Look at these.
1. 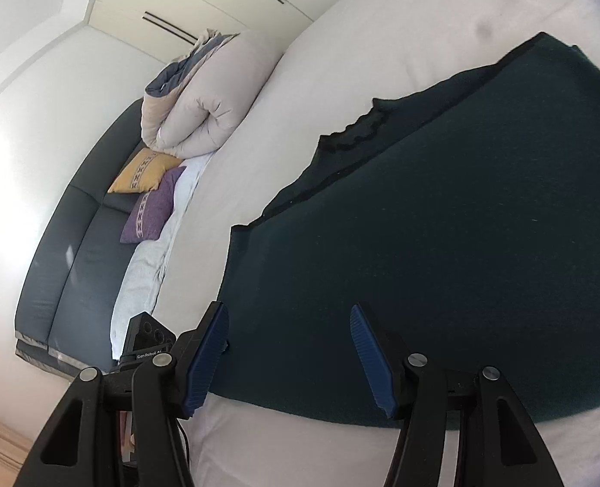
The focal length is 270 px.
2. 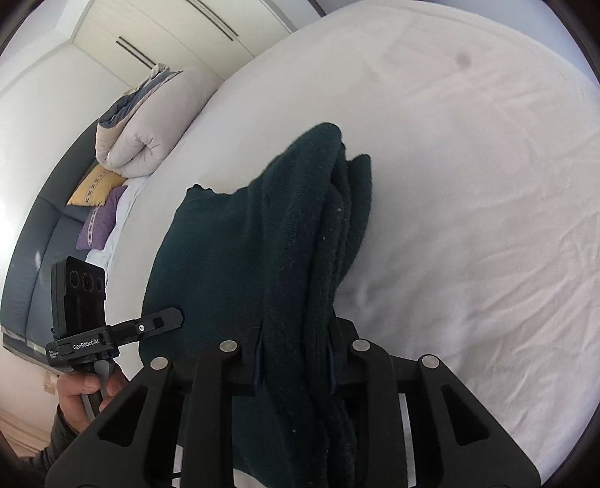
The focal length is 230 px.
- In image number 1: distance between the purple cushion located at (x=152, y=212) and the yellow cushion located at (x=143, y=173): 0.33 metres
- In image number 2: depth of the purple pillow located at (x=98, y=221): 1.14 metres
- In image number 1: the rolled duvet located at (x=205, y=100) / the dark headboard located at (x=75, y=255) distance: 1.36 metres
